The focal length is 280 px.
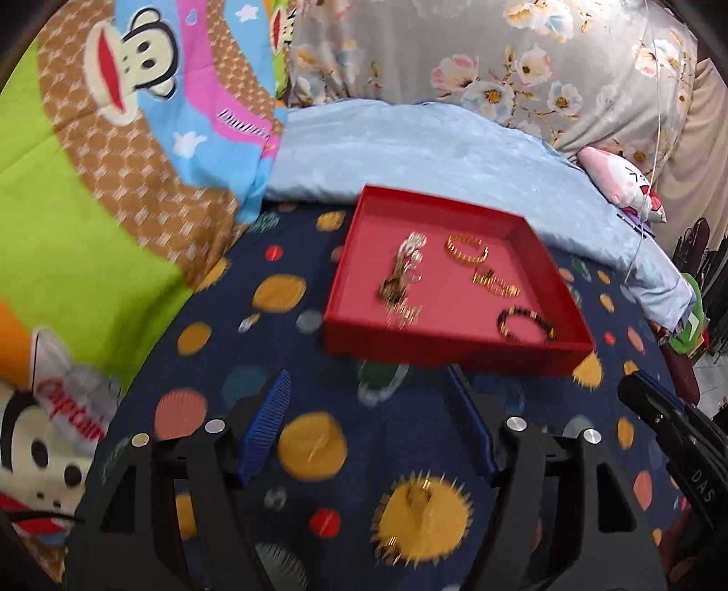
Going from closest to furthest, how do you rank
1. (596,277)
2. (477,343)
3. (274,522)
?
(274,522), (477,343), (596,277)

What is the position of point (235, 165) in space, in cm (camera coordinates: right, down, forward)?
(-17.9, -18.1, 33.0)

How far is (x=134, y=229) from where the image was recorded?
0.674ft

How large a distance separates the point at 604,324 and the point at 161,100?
0.702m

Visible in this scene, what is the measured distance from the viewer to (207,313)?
0.240 meters

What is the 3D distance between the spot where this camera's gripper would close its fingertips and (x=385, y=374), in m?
0.090

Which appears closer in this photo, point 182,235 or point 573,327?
point 573,327

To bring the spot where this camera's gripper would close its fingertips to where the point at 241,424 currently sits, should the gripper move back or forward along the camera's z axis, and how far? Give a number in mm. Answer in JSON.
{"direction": "back", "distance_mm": 54}

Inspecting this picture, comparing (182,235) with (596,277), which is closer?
(182,235)

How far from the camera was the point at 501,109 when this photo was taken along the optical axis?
0.837m

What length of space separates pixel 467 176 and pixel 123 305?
1.797 ft

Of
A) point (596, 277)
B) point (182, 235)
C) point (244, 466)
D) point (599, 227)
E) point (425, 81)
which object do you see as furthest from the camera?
point (425, 81)

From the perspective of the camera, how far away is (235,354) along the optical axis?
212 millimetres

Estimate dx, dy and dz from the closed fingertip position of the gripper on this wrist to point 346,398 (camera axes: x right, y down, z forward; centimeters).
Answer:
(-1.3, 4.1, 6.6)

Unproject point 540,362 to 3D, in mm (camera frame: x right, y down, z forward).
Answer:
(151, 57, 201)

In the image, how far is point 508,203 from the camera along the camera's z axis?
40.7 cm

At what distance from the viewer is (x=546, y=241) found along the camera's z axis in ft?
1.250

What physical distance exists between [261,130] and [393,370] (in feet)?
1.546

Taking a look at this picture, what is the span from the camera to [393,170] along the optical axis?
435 mm

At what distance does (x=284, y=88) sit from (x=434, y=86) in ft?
1.833

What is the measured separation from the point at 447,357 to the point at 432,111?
101.3cm

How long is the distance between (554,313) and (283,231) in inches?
13.54

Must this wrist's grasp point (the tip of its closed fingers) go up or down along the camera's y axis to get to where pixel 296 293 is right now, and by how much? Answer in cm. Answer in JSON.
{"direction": "up", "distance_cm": 3.7}

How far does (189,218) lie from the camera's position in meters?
0.270

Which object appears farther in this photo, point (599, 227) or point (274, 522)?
point (599, 227)

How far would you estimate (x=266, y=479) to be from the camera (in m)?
0.147

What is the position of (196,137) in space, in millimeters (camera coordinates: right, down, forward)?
(-256, -242, 321)
